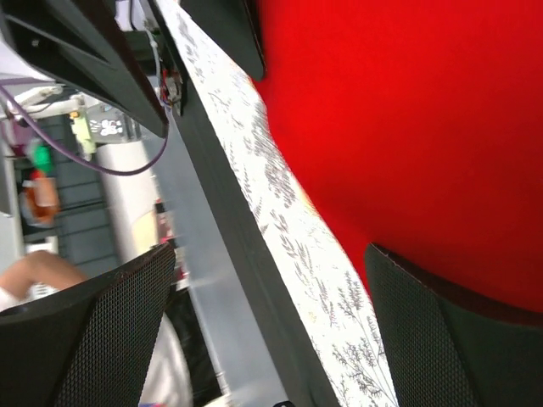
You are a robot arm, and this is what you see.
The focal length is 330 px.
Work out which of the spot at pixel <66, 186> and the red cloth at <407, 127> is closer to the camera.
The red cloth at <407, 127> is the nearer one.
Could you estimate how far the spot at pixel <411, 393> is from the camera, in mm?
Depth: 99 millimeters.
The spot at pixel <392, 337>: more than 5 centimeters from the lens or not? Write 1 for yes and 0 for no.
1
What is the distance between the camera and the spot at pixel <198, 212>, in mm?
Roughly 537 millimeters from the viewpoint.
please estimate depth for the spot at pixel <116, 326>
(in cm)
It's roughly 9.4 centimeters from the lens.
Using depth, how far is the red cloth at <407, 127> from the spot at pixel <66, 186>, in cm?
Best guess: 259.3 centimeters.
